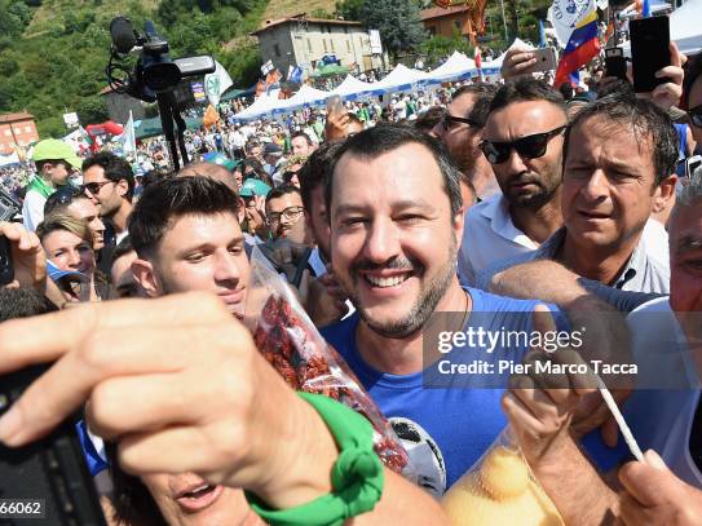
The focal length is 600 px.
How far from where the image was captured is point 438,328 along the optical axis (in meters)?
1.84

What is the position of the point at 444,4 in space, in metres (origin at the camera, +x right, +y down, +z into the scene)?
(2.32, -6.43, 15.04)

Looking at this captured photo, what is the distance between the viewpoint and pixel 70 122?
5121 centimetres

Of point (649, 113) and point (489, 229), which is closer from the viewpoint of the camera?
point (649, 113)

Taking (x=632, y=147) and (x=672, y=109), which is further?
(x=672, y=109)

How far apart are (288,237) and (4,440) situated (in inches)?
155

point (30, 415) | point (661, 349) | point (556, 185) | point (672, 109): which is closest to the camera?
point (30, 415)

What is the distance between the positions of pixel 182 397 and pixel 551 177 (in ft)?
9.09

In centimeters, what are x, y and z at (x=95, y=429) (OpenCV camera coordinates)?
(-28, 18, 66)

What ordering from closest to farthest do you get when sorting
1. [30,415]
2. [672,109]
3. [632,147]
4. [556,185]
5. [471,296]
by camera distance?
[30,415], [471,296], [632,147], [556,185], [672,109]

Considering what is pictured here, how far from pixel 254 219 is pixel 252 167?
7.31 feet

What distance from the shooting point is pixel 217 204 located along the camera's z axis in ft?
8.86

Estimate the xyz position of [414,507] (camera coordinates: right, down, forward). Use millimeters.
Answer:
(109, 419, 1036)

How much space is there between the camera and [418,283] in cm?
182

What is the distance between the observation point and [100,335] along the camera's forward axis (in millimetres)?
650

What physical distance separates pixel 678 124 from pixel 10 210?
4.70m

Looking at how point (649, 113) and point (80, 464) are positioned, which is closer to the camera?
point (80, 464)

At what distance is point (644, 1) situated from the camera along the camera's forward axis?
7.05 metres

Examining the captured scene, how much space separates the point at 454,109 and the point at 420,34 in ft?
248

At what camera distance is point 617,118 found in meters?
2.32

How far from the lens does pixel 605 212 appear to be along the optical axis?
7.61ft

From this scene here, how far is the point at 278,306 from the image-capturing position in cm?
144

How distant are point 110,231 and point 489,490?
17.9 feet
